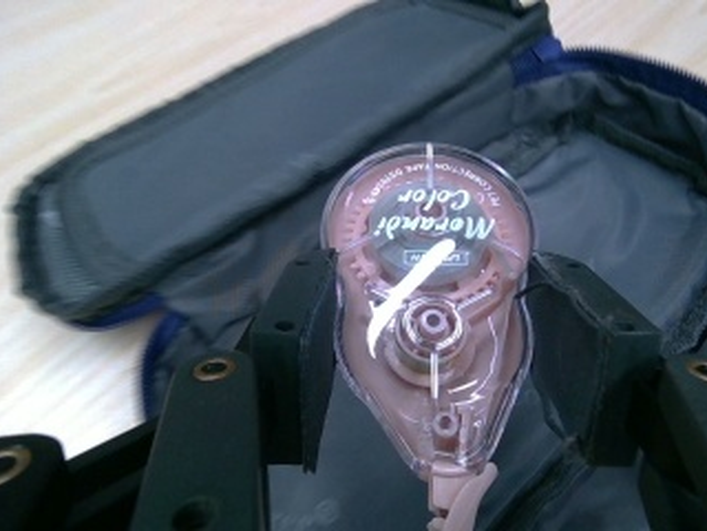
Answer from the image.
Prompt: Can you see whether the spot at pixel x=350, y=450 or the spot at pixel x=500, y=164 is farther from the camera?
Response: The spot at pixel x=500, y=164

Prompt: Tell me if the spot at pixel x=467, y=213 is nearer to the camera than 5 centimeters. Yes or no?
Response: No

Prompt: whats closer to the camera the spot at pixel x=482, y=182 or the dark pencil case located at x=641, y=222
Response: The spot at pixel x=482, y=182

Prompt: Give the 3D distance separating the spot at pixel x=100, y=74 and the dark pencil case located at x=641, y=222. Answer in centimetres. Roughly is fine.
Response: 26 centimeters

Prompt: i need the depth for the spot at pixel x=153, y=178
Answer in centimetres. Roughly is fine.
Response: 18 centimeters

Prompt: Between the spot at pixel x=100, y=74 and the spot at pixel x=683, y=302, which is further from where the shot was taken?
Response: The spot at pixel x=100, y=74

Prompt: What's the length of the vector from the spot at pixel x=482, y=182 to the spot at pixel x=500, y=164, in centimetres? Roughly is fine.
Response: 9 centimeters

